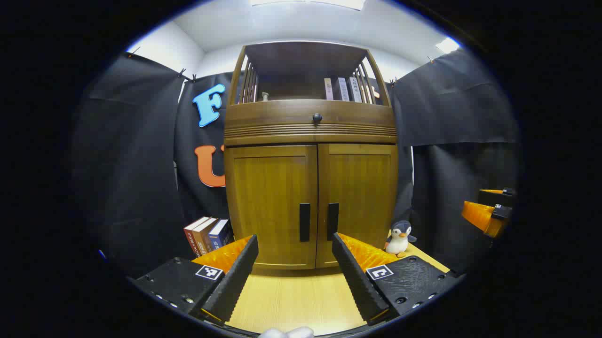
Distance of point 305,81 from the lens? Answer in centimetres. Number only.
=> 72.5
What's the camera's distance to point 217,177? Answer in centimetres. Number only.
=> 83.0
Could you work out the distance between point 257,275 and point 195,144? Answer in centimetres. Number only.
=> 90.9
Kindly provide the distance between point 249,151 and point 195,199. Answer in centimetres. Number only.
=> 73.6
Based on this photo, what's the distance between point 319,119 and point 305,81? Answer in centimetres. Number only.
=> 54.6
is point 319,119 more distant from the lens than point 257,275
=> no
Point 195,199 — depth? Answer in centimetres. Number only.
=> 80.9
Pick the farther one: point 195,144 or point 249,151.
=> point 195,144
